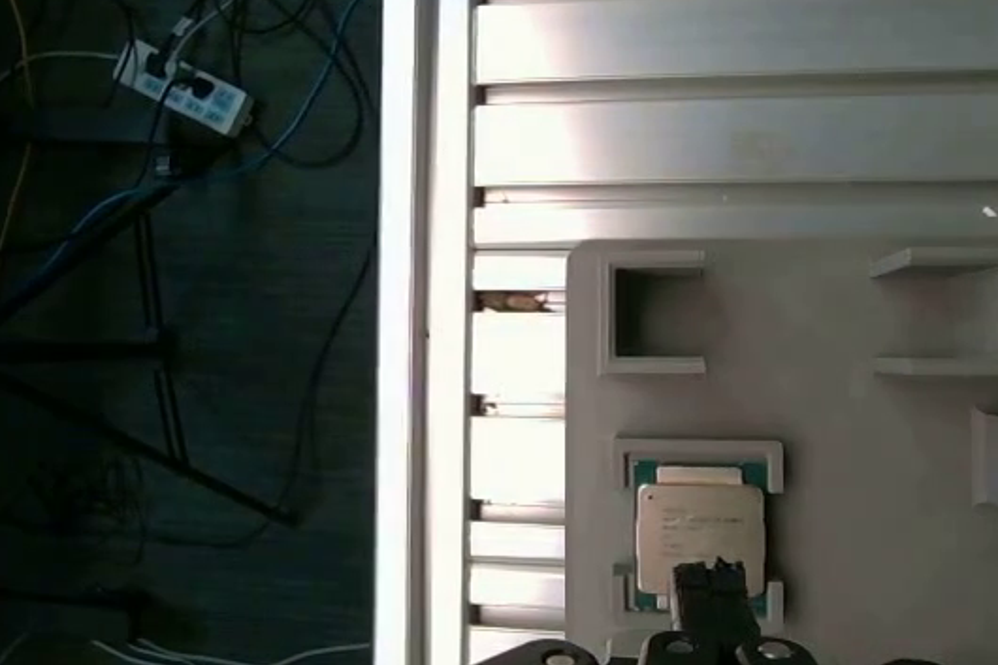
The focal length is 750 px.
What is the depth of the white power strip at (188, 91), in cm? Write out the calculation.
Real size ≈ 23.1 cm
Endpoints: (121, 58), (248, 120)
Apparent size = √((248 − 121)² + (120 − 58)²) = 141 px
Depth = focal length × real size ÷ apparent size = 750 × 23.1 ÷ 141 = 122.9 cm
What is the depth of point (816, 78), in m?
0.268
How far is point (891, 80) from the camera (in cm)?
26.4
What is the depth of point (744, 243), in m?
0.265
